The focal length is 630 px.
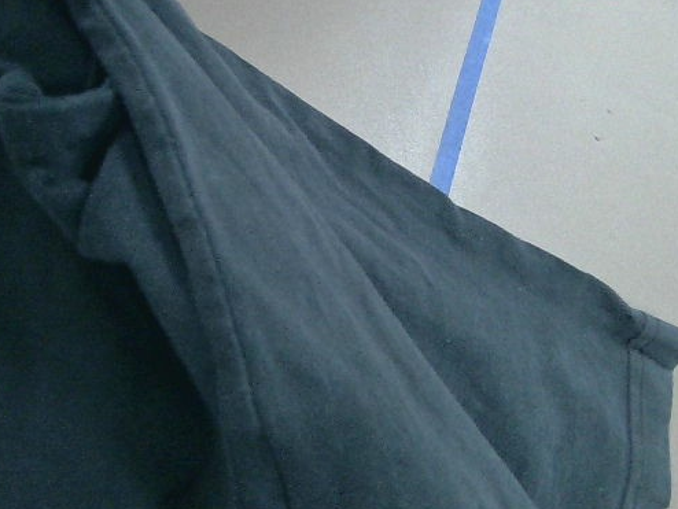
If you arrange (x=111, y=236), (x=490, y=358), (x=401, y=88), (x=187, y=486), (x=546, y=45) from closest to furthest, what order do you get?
(x=111, y=236)
(x=187, y=486)
(x=490, y=358)
(x=401, y=88)
(x=546, y=45)

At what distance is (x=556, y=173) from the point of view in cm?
29.3

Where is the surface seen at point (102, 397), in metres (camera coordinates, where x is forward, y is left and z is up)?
(0.165, 0.062, -0.037)

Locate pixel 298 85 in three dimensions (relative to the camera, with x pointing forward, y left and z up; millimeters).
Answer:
(246, 16, 66)

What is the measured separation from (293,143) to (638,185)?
0.604 feet

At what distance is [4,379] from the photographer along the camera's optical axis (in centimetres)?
15.8

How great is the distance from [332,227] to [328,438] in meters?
0.094

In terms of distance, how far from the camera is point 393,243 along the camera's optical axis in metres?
0.237

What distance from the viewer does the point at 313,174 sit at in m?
0.230

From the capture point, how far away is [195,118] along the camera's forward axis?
0.150m

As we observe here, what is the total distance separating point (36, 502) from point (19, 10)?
4.91 inches

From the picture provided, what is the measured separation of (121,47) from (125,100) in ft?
0.045

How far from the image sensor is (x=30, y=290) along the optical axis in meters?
0.166

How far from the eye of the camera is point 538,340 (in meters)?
0.254

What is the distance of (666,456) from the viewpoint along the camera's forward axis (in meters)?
0.266

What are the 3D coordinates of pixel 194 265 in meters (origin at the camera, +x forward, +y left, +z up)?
(0.136, 0.031, -0.002)

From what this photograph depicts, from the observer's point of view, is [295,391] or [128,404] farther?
[128,404]

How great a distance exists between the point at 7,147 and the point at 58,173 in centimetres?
1.2

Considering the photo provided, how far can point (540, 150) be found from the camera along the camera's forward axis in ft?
0.958

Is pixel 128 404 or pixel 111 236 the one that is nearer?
pixel 111 236

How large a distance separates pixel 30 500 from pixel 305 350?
0.255 ft

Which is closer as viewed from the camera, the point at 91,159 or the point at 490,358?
the point at 91,159

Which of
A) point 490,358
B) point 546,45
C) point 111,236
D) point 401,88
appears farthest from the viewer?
point 546,45
